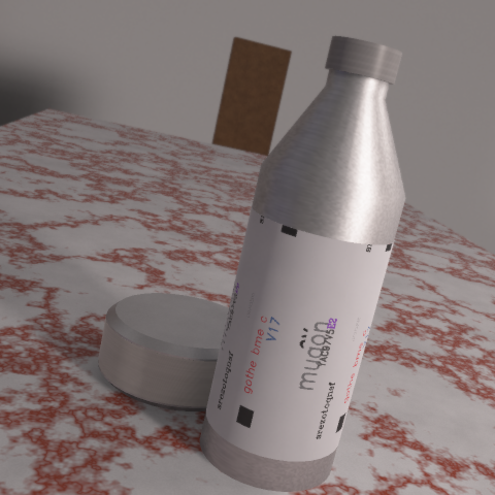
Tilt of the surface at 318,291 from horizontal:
90°
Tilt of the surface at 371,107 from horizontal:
63°
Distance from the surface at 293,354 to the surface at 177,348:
0.078m
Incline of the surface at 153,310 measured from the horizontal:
0°
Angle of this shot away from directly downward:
77°
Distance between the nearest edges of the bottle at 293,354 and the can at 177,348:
0.005m
